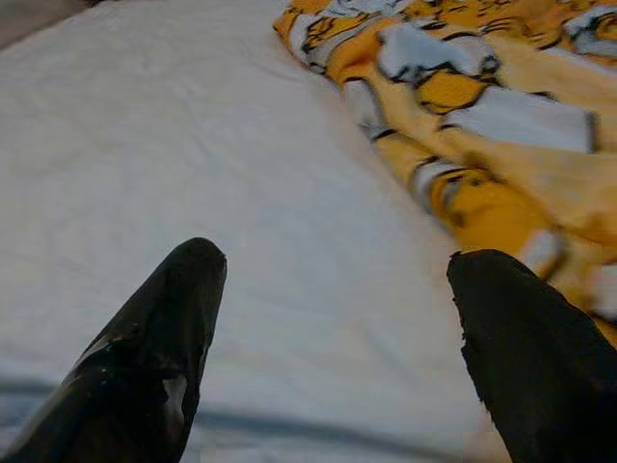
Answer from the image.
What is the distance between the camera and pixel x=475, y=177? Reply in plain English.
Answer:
The range from the camera to pixel x=475, y=177 is 0.286m.
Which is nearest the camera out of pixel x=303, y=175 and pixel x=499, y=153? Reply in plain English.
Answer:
When pixel x=303, y=175 and pixel x=499, y=153 are compared by distance to the camera, the closer is pixel x=499, y=153.
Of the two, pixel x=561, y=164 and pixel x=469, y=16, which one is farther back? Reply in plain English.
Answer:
Of pixel x=561, y=164 and pixel x=469, y=16, the more remote from the camera is pixel x=469, y=16.
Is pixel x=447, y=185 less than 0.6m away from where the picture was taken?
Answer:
yes
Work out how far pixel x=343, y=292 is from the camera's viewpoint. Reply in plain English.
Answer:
Pixel x=343, y=292 has a depth from the camera of 0.287m.
